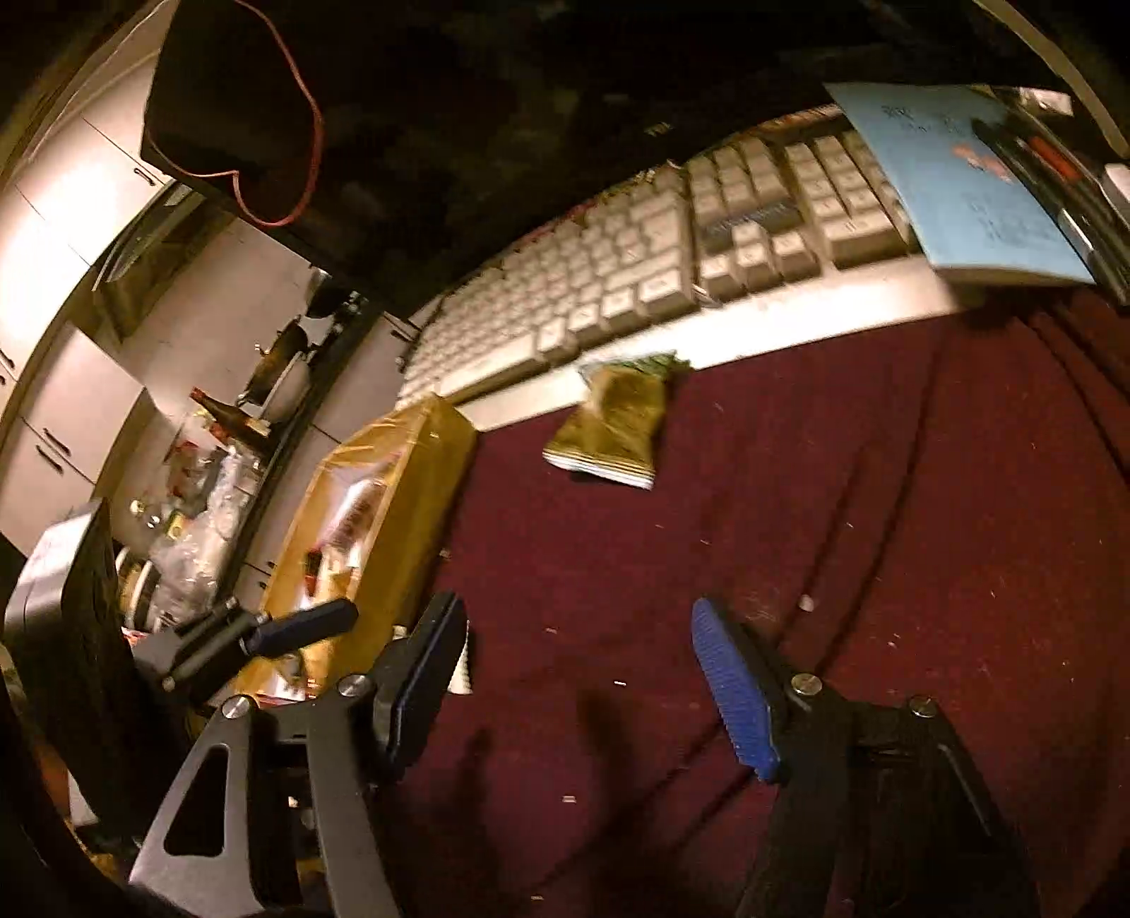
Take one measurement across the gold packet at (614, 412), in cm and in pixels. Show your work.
True size ≈ 5.3 cm
Edge pixels: (595, 476), (631, 359)
Apparent size = √((631 - 595)² + (476 - 359)²) = 122 px
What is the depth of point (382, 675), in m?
0.077
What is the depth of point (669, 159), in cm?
22.7
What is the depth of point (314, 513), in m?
0.380
